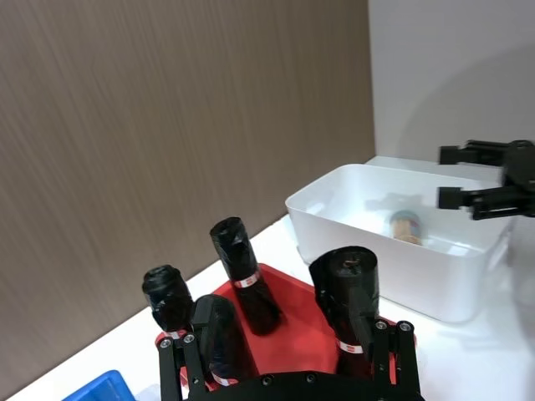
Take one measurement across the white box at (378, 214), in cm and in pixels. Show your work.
Real size ≈ 29.6 cm
Opposite edges: (307, 185), (494, 263)
Size in pixels = √((494 − 307)² + (263 − 185)²) = 203 px
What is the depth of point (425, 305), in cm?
42.3
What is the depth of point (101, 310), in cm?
49.6
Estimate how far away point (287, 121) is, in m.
0.695
